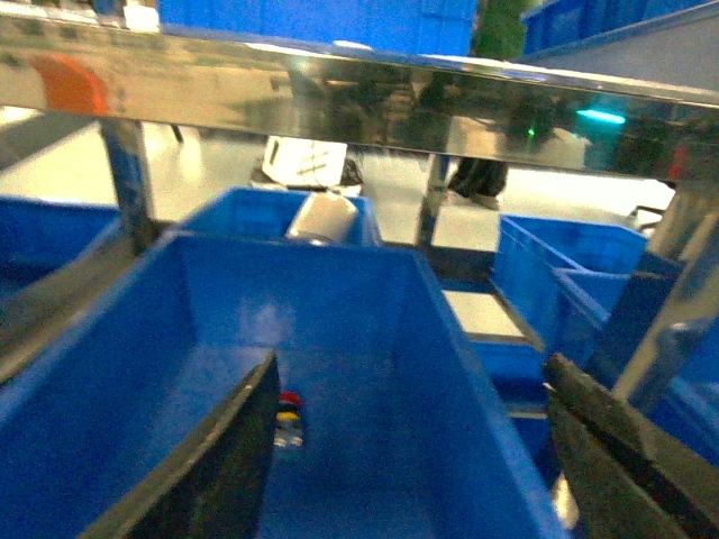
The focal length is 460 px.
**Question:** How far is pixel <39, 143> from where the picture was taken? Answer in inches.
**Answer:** 27.6

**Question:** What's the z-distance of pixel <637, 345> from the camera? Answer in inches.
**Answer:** 12.6

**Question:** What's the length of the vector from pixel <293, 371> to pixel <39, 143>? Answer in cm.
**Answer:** 53.2

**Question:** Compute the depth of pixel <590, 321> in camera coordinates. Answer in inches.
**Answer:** 22.3

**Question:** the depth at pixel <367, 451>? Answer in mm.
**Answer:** 526

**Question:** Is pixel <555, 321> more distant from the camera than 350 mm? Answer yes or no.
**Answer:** yes

